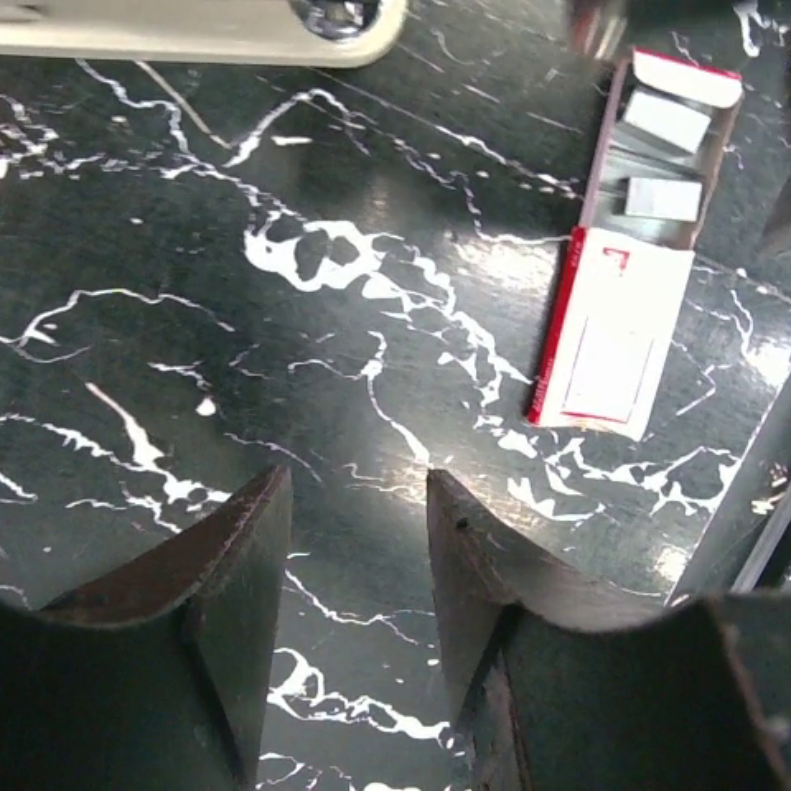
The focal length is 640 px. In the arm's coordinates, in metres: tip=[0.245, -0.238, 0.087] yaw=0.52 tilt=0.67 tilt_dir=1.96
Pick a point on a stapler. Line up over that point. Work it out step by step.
Stapler: pixel (346, 33)
Where the gripper would land: (335, 413)
Error right in the picture ≈ 0.001 m
Error up in the picture ≈ 0.118 m
Picture right, in the arm's axes = (cos(yaw), sin(yaw)) = (cos(0.52), sin(0.52)) = (0.868, 0.497)
Picture up, in the arm's axes = (-sin(yaw), cos(yaw)) = (-0.497, 0.868)
Move = error right * picture right + error up * picture up = 0.001 * (0.868, 0.497) + 0.118 * (-0.497, 0.868) = (-0.058, 0.103) m
New position = tip + move = (0.245, -0.238) + (-0.058, 0.103) = (0.187, -0.135) m
Length of the move = sqrt((-0.058)^2 + 0.103^2) = 0.118 m
Lined up already (within 0.02 m)? 0.118 >= 0.02, so no
